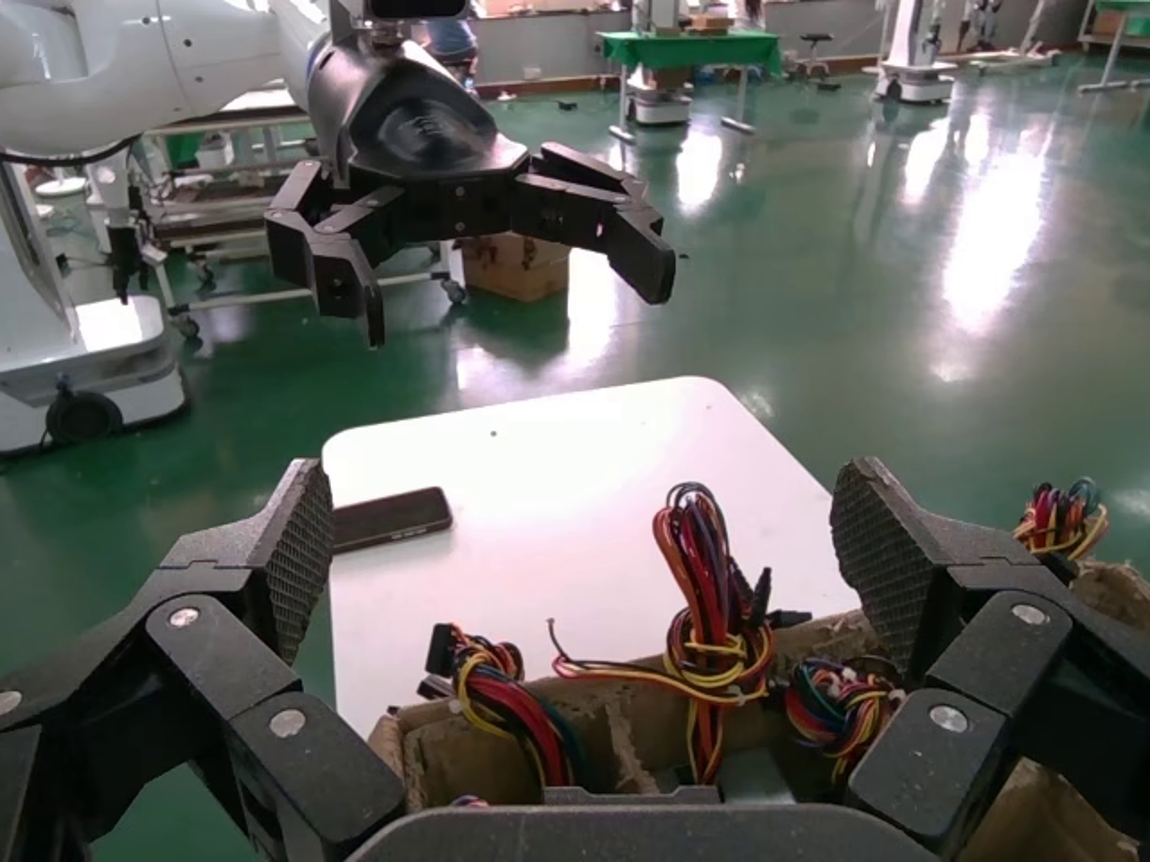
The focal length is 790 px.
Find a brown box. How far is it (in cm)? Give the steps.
Position in the image: (513, 264)
Opposite edges: (464, 267), (566, 267)
Size in pixels = 566 - 464 = 102 px
Physical size ≈ 42.9 cm
Depth = focal length · physical size / size in pixels = 790 · 42.9 / 102 = 332.3 cm
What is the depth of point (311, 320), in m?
3.103
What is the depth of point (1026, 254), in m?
3.587
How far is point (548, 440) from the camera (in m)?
1.050
